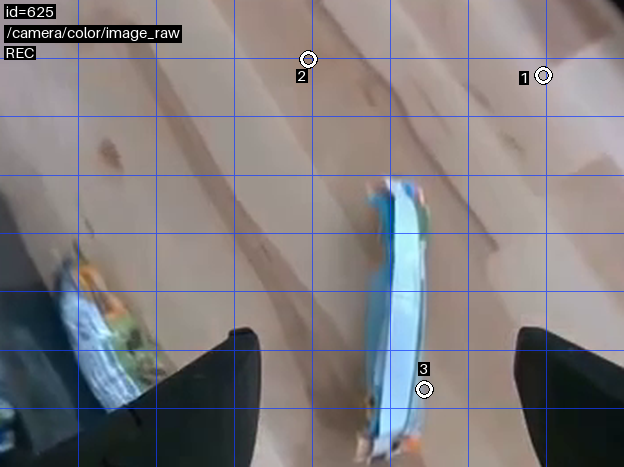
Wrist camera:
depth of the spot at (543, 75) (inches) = 11.9
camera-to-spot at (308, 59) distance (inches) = 12.7
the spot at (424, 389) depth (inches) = 10.7
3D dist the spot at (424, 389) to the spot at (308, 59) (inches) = 7.3
